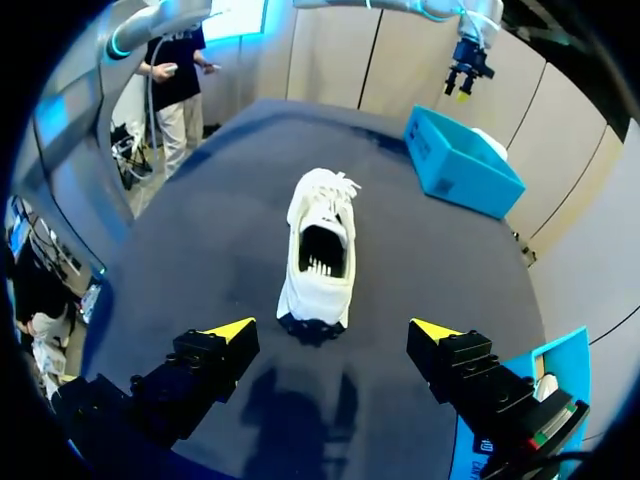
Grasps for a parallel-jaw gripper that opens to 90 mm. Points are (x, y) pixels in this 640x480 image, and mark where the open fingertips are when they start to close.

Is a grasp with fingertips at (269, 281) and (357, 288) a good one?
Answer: No

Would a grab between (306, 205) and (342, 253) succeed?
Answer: No

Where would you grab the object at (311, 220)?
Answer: [[287, 221], [357, 232]]

